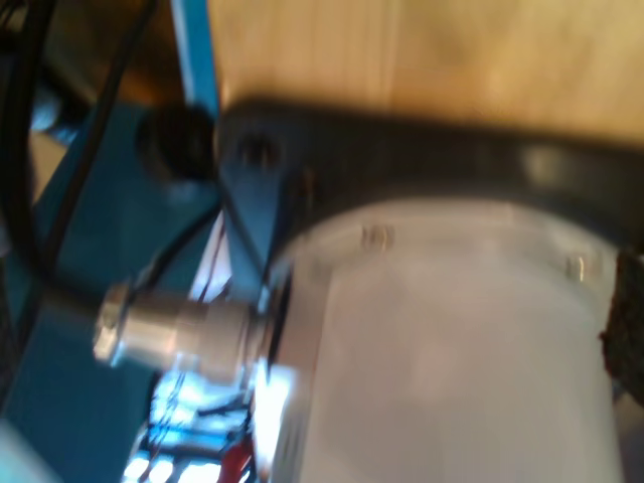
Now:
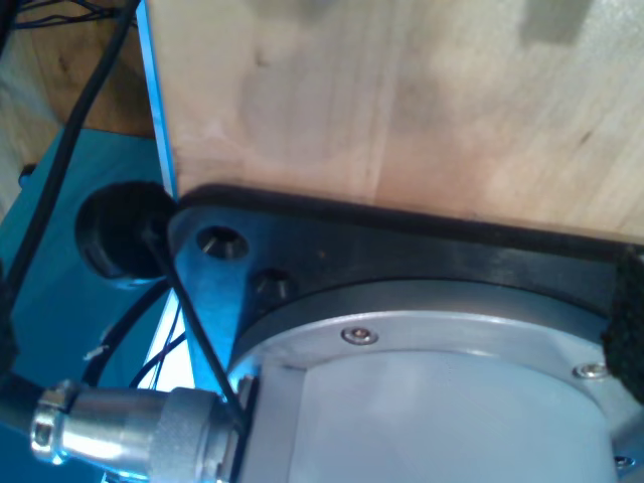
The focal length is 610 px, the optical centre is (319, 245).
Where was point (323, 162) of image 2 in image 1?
[343, 71]
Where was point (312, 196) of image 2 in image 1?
[335, 104]
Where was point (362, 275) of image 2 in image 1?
[380, 176]
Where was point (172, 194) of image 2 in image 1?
[214, 109]
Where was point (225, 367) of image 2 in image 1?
[263, 267]
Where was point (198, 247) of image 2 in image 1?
[239, 155]
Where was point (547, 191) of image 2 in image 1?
[539, 89]
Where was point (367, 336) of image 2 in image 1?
[386, 232]
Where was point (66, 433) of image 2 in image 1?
[129, 323]
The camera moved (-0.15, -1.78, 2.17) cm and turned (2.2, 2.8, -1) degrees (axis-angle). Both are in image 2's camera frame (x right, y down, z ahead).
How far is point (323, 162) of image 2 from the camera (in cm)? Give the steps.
Same point in image 1: (343, 71)
Lens distortion: small
Corrected for the turn = (343, 71) rotated by (-2.2, -2.8, 1) degrees = (316, 96)
Shift in y = 96 − 162 = -66 px
Pixels from centre = 96 − 245 = -149 px
Depth = (focal length × move down − pixels from centre × move ahead) / shift = (610 × (-1.78) − (-149) × 2.17) / (-66) = (-1085.8 − (-323.33)) / (-66) = -762.47 / (-66) = 11.6 cm
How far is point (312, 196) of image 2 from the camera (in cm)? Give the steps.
Same point in image 1: (335, 104)
Lens distortion: small
Corrected for the turn = (335, 104) rotated by (-2.2, -2.8, 1) degrees = (307, 129)
Shift in y = 129 − 196 = -67 px
Pixels from centre = 129 − 245 = -116 px
Depth = (focal length × move down − pixels from centre × move ahead) / shift = (610 × (-1.78) − (-116) × 2.17) / (-67) = (-1085.8 − (-251.72)) / (-67) = -834.08 / (-67) = 12.4 cm
